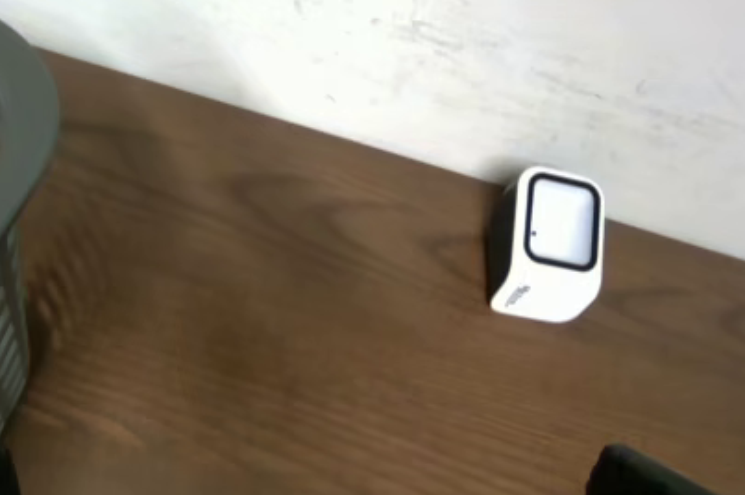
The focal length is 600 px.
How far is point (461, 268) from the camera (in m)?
0.59
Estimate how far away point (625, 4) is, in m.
0.46
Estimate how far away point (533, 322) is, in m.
0.57
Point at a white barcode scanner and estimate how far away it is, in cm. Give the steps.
Location: (549, 215)
Opposite edges: (541, 319), (548, 168)
Apparent size = sqrt((548 - 541)**2 + (319 - 168)**2) = 151 px
Real size ~ 14.0 cm
Distance from the camera = focal length * real size / apparent size = 600 * 14.0 / 151 = 55.6 cm
